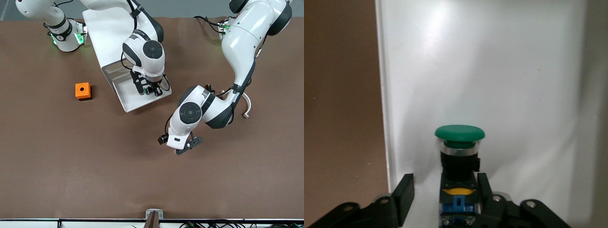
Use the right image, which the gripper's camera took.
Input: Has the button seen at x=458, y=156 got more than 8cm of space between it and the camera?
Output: yes
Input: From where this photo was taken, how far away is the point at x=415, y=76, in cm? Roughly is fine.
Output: 16
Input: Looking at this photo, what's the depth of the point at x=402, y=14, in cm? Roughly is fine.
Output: 15
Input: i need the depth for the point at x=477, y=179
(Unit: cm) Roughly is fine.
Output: 14
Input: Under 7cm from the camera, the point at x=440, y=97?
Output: no
